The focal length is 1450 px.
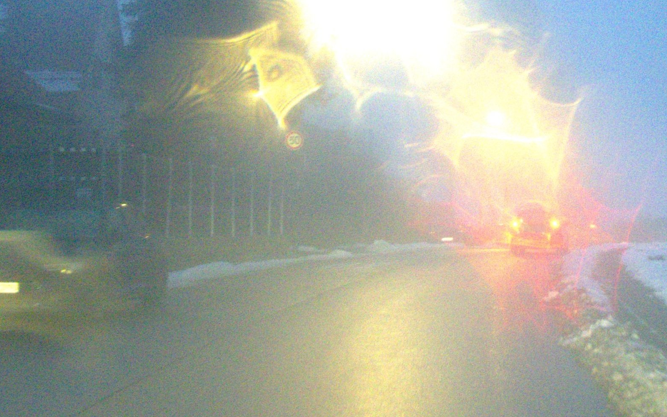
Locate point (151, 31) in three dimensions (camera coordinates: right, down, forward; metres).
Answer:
(-5.43, -5.23, 43.32)

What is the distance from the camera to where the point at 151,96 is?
43.5 meters

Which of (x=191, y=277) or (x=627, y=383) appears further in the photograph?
(x=191, y=277)

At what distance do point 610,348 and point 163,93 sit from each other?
31479mm

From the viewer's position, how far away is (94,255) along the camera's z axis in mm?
16574

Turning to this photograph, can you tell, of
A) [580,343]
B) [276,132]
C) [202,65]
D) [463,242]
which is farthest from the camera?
[463,242]

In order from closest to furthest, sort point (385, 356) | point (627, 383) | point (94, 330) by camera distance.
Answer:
point (627, 383), point (385, 356), point (94, 330)

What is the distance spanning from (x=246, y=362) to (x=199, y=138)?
1186 inches

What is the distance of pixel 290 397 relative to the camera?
10.8 metres

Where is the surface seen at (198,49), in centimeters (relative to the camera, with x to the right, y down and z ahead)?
(-398, -465, 4291)

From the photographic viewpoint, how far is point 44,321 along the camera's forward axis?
1621 cm

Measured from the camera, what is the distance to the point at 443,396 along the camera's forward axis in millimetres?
10667

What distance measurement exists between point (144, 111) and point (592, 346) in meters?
30.7

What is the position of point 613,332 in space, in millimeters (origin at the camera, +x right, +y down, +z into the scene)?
(2673, 1181, 13829)

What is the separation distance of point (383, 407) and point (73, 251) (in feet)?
23.1

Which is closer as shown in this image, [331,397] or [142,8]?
[331,397]

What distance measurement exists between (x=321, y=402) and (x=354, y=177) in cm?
5495

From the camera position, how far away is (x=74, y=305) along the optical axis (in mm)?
16240

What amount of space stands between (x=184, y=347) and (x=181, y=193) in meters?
19.9

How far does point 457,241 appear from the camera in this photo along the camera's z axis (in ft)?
225

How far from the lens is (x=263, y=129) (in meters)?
46.0

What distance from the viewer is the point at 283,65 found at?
4390cm

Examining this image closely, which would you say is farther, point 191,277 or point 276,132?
point 276,132
